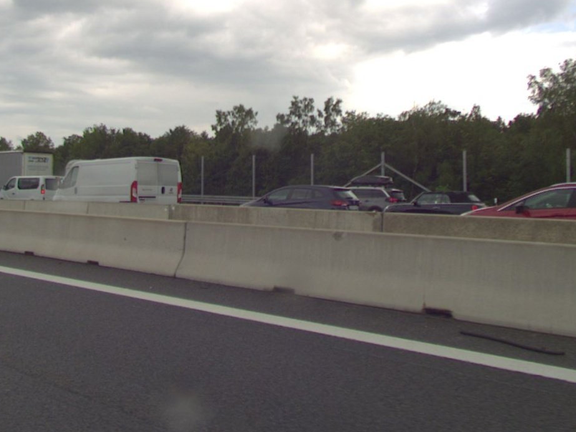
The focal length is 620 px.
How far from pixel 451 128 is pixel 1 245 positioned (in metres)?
67.8

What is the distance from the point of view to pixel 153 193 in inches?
727

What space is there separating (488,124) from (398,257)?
6703 centimetres

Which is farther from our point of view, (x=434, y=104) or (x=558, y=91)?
(x=434, y=104)

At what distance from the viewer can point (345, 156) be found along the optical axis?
73027 millimetres

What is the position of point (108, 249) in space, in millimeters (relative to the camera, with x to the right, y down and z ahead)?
(-2961, 530, 10100)

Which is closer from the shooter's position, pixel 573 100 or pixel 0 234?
pixel 0 234

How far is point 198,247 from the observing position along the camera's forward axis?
893 cm

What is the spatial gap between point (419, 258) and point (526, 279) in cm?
111

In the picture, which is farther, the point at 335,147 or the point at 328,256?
the point at 335,147

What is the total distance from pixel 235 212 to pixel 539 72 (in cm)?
5506

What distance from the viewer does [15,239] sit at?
11.8 meters

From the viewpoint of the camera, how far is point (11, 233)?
12.0m

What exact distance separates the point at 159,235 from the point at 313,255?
9.40ft

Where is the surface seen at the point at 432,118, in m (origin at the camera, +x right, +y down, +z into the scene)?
(16.54, -11.00, 72.58)

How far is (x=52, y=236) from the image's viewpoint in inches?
437

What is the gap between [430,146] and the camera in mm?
74940

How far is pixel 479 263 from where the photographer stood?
21.4ft

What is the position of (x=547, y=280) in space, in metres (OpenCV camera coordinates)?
(2.43, 0.58, 6.16)

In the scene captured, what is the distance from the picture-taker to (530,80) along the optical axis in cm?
6141

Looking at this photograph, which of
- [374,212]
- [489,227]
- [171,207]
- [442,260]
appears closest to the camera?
[442,260]

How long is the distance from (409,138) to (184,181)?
196 feet

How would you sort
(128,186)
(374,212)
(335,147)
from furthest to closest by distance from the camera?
(335,147) > (128,186) > (374,212)
